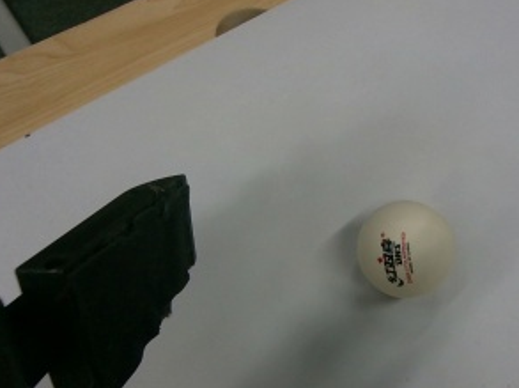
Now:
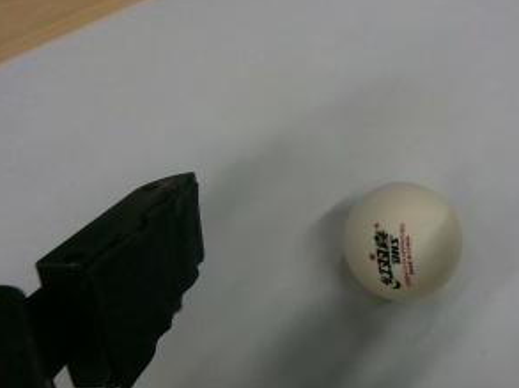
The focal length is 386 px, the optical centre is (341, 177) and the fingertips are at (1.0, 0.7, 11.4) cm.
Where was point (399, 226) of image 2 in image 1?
[401, 234]
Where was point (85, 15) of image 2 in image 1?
[133, 66]
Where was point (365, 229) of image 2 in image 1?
[374, 238]
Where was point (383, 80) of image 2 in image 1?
[390, 113]
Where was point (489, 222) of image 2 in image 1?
[483, 232]
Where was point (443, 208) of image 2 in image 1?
[438, 219]
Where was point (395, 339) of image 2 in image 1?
[401, 332]
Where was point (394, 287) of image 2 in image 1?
[398, 285]
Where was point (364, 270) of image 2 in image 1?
[373, 271]
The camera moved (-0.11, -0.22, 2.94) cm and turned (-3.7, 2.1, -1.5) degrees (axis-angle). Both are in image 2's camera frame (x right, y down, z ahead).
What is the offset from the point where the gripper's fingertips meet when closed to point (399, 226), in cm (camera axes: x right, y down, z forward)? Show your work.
Same point in image 1: (401, 234)
Lens distortion: small
With the camera's turn undone = (401, 234) rotated by (3.7, -2.1, 1.5) degrees = (385, 210)
Parallax in y = 210 - 226 = -16 px
Pixels from centre = 210 - 177 = 33 px
Depth = (focal length * move down - pixels from centre * move ahead) / parallax = (386 * (-0.22) - 33 * 2.94) / (-16) = (-84.92 - 97.02) / (-16) = -181.94 / (-16) = 11.4 cm
Right of the camera = (x - centre x) * depth / focal length = (399 - 341) * 11.4 / 386 = 1.7 cm
Down from the camera = (y - centre y) * depth / focal length = (226 - 177) * 11.4 / 386 = 1.4 cm
Offset = (right, down, depth) - fingertips = (1.7, 1.4, 11.4) - (1.0, 0.7, 11.4) = (0.7, 0.7, 0.0) cm
Is that point where the fingertips would close? yes
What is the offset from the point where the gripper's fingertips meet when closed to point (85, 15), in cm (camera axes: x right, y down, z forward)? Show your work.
Same point in image 1: (133, 66)
Lens distortion: small
With the camera's turn undone = (133, 66) rotated by (3.7, -2.1, 1.5) degrees = (113, 30)
Parallax in x = 113 - 85 = 28 px
Pixels from centre = 113 - 341 = -228 px
Depth = (focal length * move right - pixels from centre * move ahead) / parallax = (386 * (-0.11) - (-228) * 2.94) / 28 = (-42.46 - (-670.32)) / 28 = 627.86 / 28 = 22.4 cm
Right of the camera ~ -15.0 cm
Down from the camera ~ -9.5 cm
Offset = (right, down, depth) - fingertips = (-15.0, -9.5, 22.4) - (1.0, 0.7, 11.4) = (-16.0, -10.2, 11.0) cm
Is that point where the fingertips would close? no
